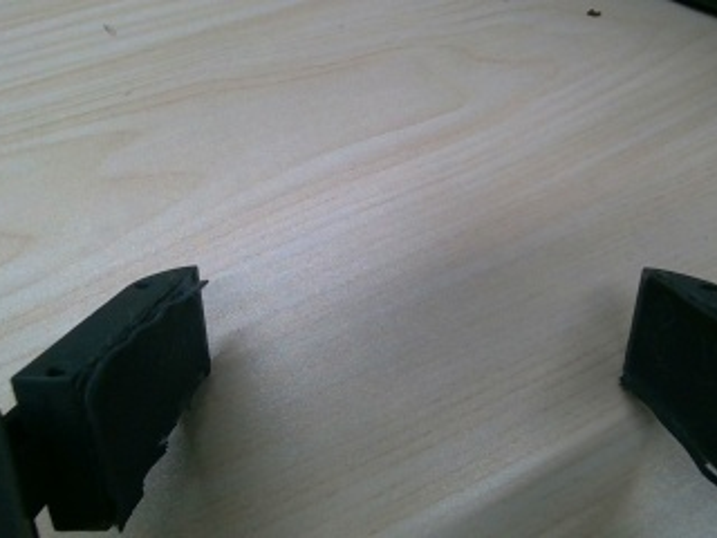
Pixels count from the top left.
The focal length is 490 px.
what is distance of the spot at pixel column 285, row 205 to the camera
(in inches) 4.7
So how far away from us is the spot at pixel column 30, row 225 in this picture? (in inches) 4.7
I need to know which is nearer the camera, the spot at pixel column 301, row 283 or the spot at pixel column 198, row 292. spot at pixel column 198, row 292
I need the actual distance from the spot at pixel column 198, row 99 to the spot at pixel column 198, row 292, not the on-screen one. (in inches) 2.9
